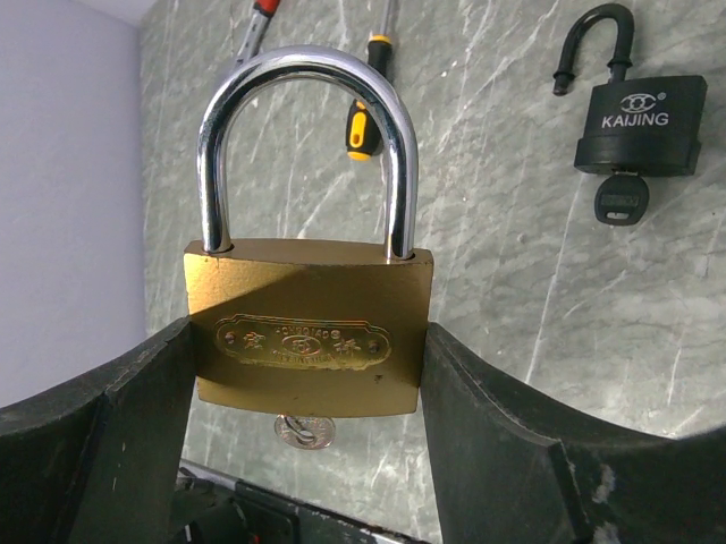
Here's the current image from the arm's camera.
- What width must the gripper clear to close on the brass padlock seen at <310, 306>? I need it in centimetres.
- approximately 5.4 cm
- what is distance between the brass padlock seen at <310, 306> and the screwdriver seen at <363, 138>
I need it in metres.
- approximately 0.303 m
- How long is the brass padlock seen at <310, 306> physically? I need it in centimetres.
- approximately 9.8 cm
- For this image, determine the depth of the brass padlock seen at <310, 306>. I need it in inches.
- approximately 5.1 in
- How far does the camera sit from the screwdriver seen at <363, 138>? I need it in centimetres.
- approximately 40.7 cm
